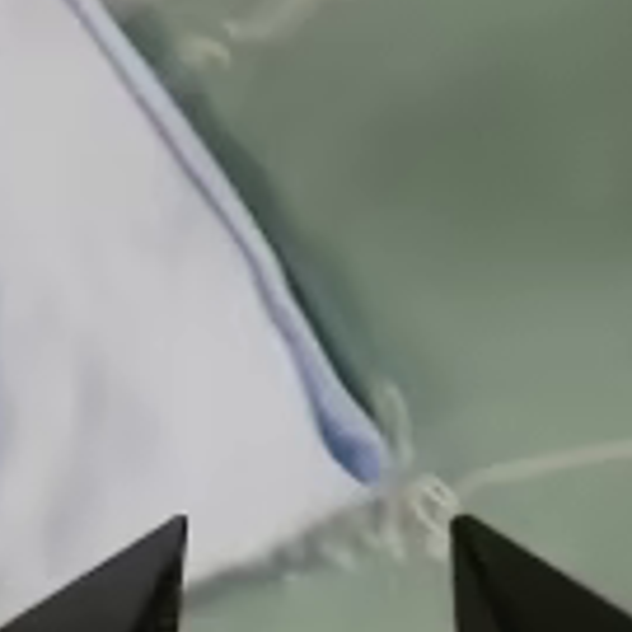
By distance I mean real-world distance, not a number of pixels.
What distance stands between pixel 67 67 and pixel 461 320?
0.12 meters

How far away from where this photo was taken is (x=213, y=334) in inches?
11.03

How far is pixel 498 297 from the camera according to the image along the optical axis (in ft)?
0.75

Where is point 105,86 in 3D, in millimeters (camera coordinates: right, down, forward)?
(-53, -58, 273)

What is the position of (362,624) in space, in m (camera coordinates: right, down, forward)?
(0.013, 0.083, 0.287)

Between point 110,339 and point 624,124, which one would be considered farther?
point 110,339

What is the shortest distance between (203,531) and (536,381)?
0.399 ft

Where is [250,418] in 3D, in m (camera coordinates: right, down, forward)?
(-0.017, 0.027, 0.283)

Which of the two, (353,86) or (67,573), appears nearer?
(353,86)

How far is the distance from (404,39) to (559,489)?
10.3 cm

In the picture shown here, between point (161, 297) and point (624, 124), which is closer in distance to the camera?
point (624, 124)

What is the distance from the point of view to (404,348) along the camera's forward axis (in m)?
0.25

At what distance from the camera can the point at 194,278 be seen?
277mm

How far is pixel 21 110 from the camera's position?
0.29m

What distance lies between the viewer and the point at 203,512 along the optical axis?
306 millimetres

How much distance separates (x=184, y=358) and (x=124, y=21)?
0.289 feet

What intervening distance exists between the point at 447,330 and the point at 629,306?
42 mm

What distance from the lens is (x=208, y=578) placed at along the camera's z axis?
0.32 m

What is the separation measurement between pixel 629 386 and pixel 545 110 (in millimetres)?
59

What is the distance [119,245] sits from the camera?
0.947ft

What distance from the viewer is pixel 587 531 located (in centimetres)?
23.7
